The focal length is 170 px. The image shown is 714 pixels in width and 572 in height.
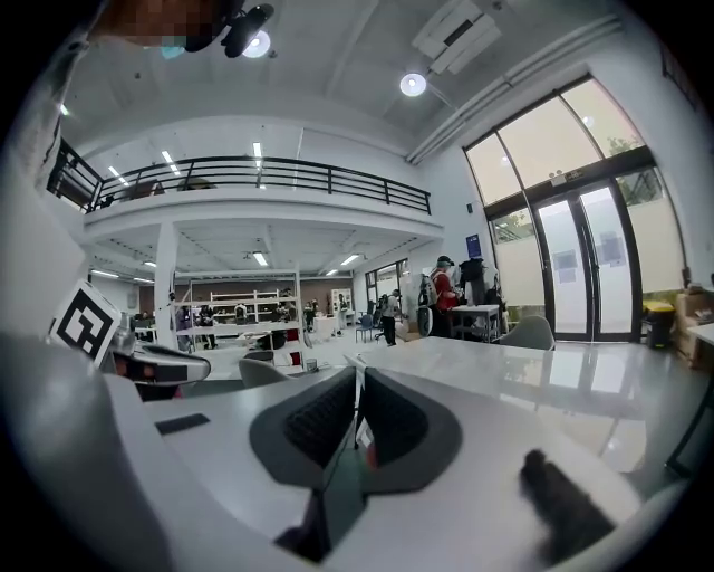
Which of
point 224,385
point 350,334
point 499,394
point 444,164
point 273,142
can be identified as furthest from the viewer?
point 350,334

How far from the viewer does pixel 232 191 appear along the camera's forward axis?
193.4cm

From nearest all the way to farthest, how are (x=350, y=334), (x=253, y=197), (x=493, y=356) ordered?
(x=493, y=356), (x=253, y=197), (x=350, y=334)

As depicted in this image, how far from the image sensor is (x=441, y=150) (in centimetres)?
345.1

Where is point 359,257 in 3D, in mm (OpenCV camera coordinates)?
(-59, -878, 4881)

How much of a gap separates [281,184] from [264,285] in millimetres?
3265

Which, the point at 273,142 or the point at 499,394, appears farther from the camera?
the point at 273,142

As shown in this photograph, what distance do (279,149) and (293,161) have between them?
2.359 ft

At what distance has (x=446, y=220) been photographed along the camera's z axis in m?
3.631

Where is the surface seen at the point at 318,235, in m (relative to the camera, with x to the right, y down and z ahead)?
(-1.025, -1.238, 3.824)

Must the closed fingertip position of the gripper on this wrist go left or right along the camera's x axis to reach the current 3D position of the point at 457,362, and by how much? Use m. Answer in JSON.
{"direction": "right", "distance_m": 0.460}

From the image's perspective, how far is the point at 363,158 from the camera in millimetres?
3453

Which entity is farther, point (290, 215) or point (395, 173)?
point (395, 173)

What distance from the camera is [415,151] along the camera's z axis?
369.0cm

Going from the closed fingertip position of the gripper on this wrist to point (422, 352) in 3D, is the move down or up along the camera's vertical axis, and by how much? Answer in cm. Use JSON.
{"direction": "down", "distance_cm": 31.8}

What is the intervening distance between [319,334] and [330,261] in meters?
2.381

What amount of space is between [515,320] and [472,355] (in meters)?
3.025

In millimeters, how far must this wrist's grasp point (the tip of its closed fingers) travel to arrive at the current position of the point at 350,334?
5733

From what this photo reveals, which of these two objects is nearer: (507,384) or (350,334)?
(507,384)

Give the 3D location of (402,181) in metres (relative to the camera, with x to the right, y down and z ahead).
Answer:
(1.026, -2.696, 3.819)

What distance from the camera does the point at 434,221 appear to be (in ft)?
11.984

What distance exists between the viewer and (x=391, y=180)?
3.523 m

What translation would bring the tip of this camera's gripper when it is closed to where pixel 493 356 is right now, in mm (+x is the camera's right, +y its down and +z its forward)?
(648, 284, 556)

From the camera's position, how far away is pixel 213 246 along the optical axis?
10.752 ft

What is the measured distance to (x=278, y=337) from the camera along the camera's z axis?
2.482m

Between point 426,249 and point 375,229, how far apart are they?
1841mm

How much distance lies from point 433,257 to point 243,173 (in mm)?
4471
